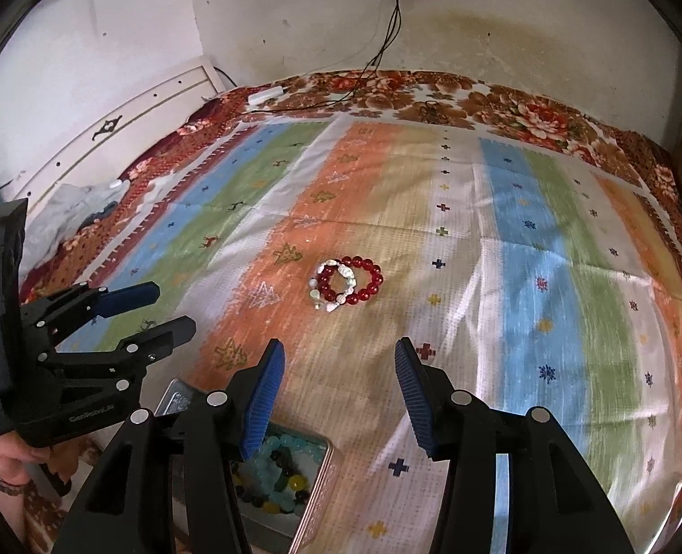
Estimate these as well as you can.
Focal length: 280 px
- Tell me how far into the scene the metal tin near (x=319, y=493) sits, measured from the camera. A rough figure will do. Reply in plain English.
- About 5 inches from the camera.
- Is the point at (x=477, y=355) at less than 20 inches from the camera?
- yep
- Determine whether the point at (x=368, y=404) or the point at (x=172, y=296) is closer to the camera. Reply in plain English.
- The point at (x=368, y=404), it seems.
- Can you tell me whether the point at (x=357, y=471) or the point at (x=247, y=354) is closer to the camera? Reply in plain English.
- The point at (x=357, y=471) is closer.
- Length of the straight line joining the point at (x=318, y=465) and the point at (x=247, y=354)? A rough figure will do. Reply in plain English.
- Approximately 5 inches.
